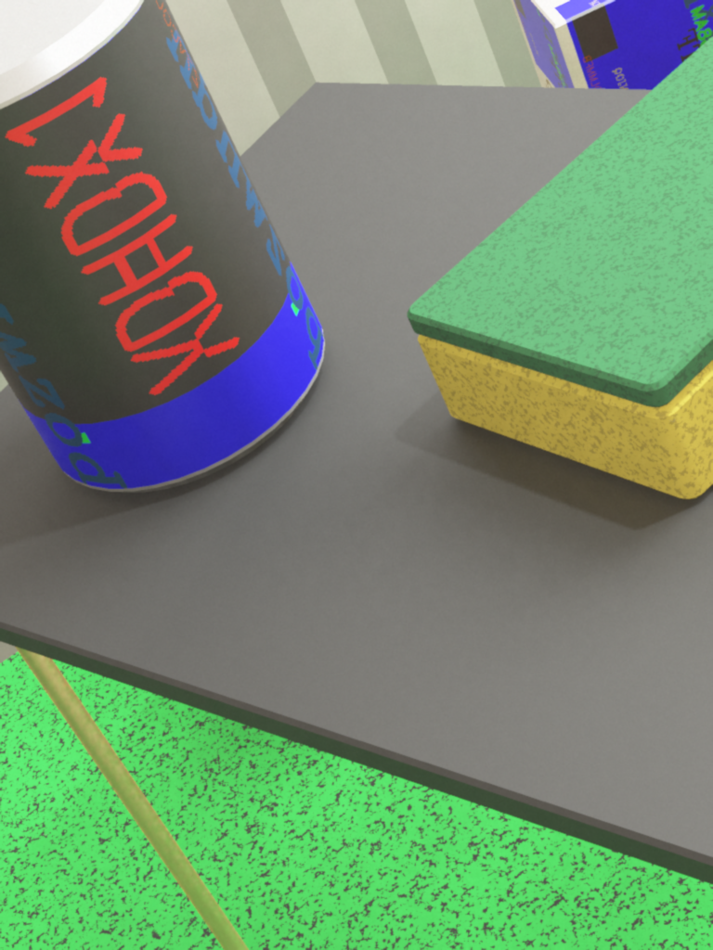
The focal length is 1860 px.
<question>Along the camera's viewing axis, how much farther is point (x=257, y=158) than point (x=186, y=134) in inches? Return JSON.</question>
<answer>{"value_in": 6.0}</answer>
<question>Along the camera's viewing axis, how much farther is point (x=662, y=880) than point (x=93, y=194) in inches? Return JSON.</question>
<answer>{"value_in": 9.0}</answer>
<question>Along the camera's viewing axis, how much farther is point (x=155, y=833) than point (x=107, y=328) in inches? Return JSON.</question>
<answer>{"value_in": 4.9}</answer>
